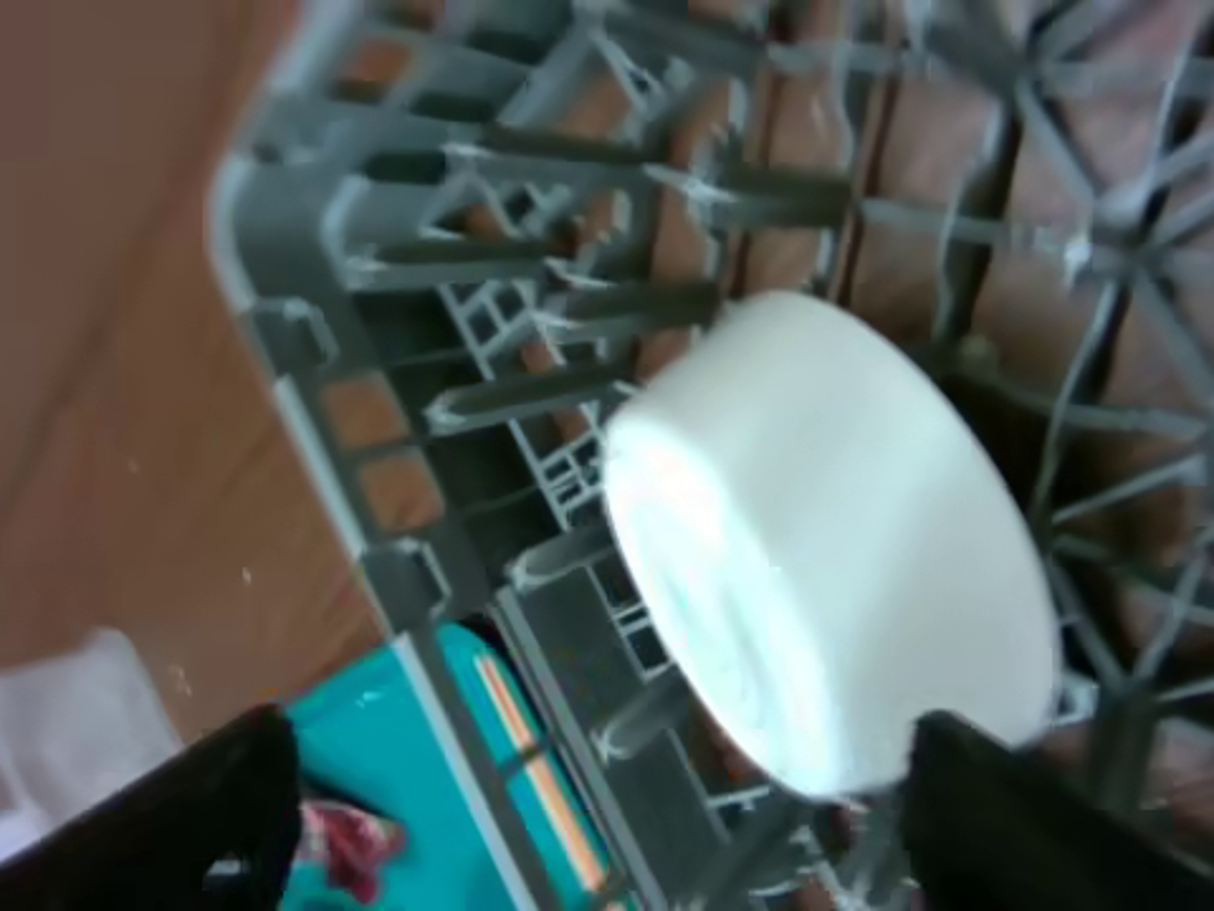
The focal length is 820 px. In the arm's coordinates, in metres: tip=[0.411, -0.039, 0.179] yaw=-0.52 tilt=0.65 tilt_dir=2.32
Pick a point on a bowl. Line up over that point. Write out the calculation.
Bowl: at (835, 547)
Going straight down, the gripper lands at: (816, 578)
Error right in the image ≈ 0.001 m
Error up in the image ≈ 0.005 m
Image right, in the arm's axes = (cos(yaw), sin(yaw)) = (cos(-0.52), sin(-0.52)) = (0.868, -0.497)
Image up, in the arm's axes = (-sin(yaw), cos(yaw)) = (0.497, 0.868)
Move = error right × image right + error up × image up = 0.001 × (0.868, -0.497) + 0.005 × (0.497, 0.868) = (0.003, 0.004) m
Target = tip + move = (0.411, -0.039) + (0.003, 0.004) = (0.414, -0.035) m
Length of the move = √(0.003² + 0.004²) = 0.005 m
Lined up before moving (within 0.02 m)? 0.005 < 0.02, so yes
